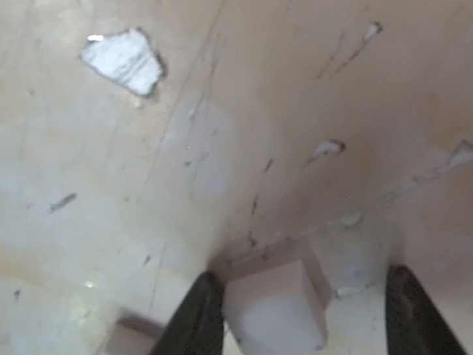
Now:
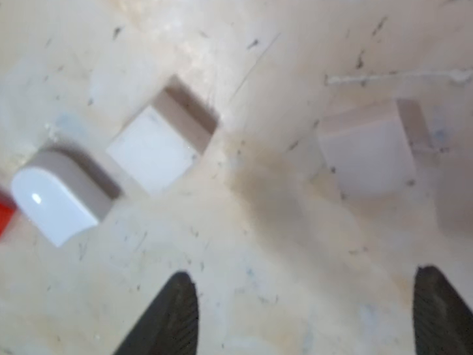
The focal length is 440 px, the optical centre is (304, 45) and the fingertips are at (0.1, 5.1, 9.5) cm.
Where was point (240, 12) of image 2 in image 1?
[122, 239]
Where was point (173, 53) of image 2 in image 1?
[78, 293]
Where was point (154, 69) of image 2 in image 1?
[67, 312]
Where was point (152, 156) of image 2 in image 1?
out of view
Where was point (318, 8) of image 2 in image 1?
[191, 210]
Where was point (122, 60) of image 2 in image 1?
[33, 315]
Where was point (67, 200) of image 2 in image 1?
out of view
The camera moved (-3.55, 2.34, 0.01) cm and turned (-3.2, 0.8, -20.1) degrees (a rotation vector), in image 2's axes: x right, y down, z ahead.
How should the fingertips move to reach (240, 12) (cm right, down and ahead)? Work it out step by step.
In image 1: (122, 239)
Lens distortion: small
With the camera's turn undone = (122, 239) rotated by (3.2, -0.8, 20.1) degrees = (67, 138)
Disparity in x = 67 - 240 = -173 px
Pixels from centre = 67 - 304 = -237 px
Depth = (focal length * move right - pixels from centre * move ahead) / disparity = (440 * (-3.55) - (-237) * 0.01) / (-173) = (-1562 - (-2.37)) / (-173) = -1559.63 / (-173) = 9.0 cm
Right of the camera = (x - centre x) * depth / focal length = (240 - 304) * 9.0 / 440 = -1.3 cm
Down from the camera = (y - centre y) * depth / focal length = (12 - 45) * 9.0 / 440 = -0.7 cm
Offset = (right, down, depth) - fingertips = (-1.3, -0.7, 9.0) - (0.1, 5.1, 9.5) = (-1.4, -5.8, -0.5) cm
Would the fingertips close on that exact spot? no
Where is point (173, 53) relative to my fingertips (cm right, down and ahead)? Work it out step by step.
In image 1: (78, 293)
Lens distortion: small
With the camera's turn undone = (78, 293) rotated by (3.2, -0.8, 20.1) degrees = (9, 173)
Disparity in x = 9 - 173 = -164 px
Pixels from centre = 9 - 304 = -295 px
Depth = (focal length * move right - pixels from centre * move ahead) / disparity = (440 * (-3.55) - (-295) * 0.01) / (-164) = (-1562 - (-2.95)) / (-164) = -1559.05 / (-164) = 9.5 cm
Right of the camera = (x - centre x) * depth / focal length = (173 - 304) * 9.5 / 440 = -2.8 cm
Down from the camera = (y - centre y) * depth / focal length = (53 - 45) * 9.5 / 440 = 0.2 cm
Offset = (right, down, depth) - fingertips = (-2.8, 0.2, 9.5) - (0.1, 5.1, 9.5) = (-2.9, -4.9, 0.0) cm
Would the fingertips close on that exact spot? no
